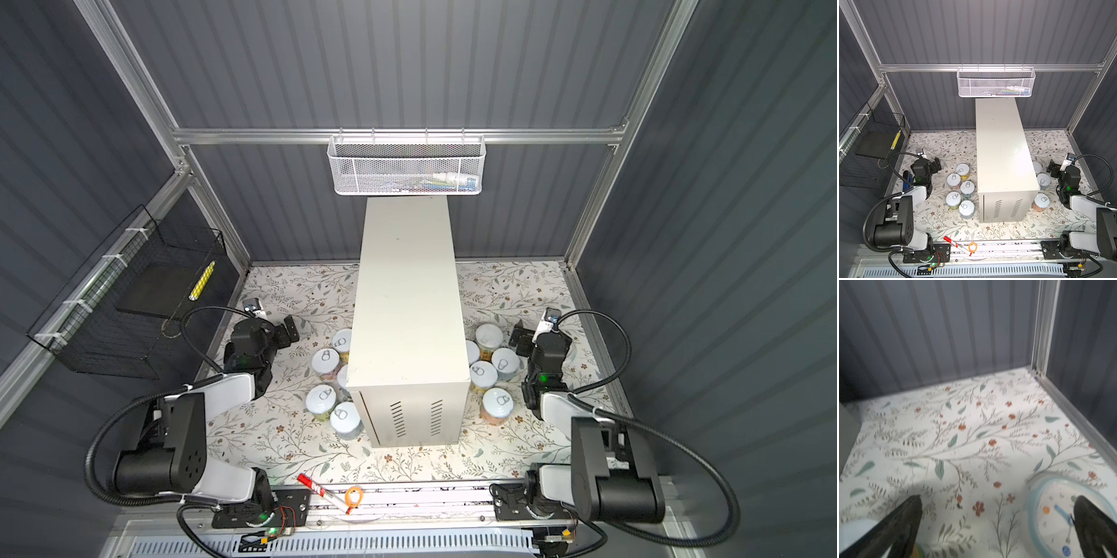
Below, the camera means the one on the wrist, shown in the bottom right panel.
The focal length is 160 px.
is the round clock disc at (1052, 511) on the gripper's right side -> Yes
Along the approach axis only, how far from the fingertips to the round clock disc at (1052, 511)? [mm] -> About 52 millimeters
From the camera's perspective on the wrist, up or down to point at the round clock disc at (1052, 511)? -> Down
